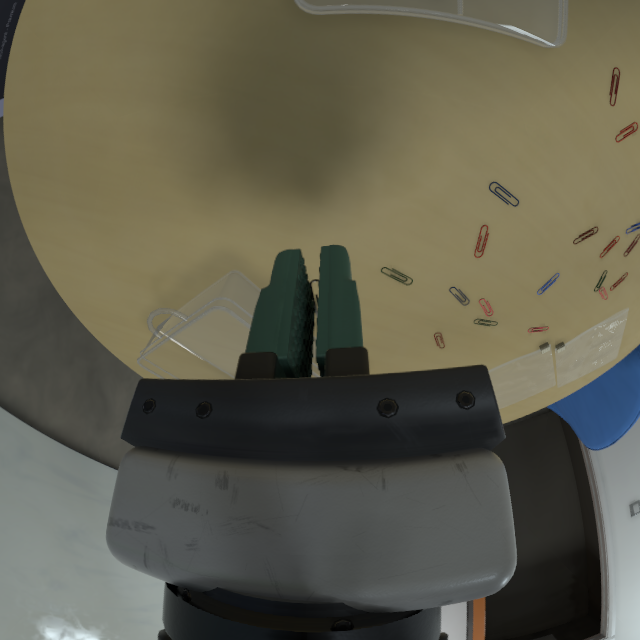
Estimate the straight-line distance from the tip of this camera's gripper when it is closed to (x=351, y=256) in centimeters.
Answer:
8.2

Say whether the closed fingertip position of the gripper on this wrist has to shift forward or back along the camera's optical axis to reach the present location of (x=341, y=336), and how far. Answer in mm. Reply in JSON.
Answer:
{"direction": "back", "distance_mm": 47}

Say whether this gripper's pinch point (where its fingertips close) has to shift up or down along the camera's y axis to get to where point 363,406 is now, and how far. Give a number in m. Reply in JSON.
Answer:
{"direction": "down", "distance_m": 0.036}

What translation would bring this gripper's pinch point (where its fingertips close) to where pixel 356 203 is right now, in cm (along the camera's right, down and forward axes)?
(2.3, -5.4, 4.2)

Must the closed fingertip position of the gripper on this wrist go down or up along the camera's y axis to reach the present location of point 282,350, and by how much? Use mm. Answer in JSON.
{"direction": "down", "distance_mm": 26}

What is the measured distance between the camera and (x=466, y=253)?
19.5cm

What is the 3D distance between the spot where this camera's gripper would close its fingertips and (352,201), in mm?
72

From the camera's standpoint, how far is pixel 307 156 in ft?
0.493

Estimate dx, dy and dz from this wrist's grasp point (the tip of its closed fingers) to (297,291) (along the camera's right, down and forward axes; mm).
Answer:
(-7, 7, -28)

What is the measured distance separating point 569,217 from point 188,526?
26.8 centimetres

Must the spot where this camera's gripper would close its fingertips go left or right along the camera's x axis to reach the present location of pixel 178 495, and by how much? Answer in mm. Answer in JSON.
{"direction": "left", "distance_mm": 30}

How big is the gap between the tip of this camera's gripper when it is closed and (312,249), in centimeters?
7.7

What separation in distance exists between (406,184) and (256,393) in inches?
5.90

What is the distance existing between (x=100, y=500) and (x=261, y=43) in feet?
2.425

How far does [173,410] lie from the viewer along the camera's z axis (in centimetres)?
6.8

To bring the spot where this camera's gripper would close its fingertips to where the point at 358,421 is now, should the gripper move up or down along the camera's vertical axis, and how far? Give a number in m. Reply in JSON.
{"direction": "down", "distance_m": 0.038}

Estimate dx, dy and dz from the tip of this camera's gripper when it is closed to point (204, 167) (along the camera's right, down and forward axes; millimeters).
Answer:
(-68, -74, 23)

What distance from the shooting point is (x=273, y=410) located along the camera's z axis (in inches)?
2.55

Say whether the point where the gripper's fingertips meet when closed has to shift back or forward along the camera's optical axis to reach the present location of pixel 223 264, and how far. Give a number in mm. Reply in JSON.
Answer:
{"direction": "forward", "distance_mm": 81}

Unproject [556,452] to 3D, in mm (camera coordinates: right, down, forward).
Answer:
(2381, 1334, 2142)
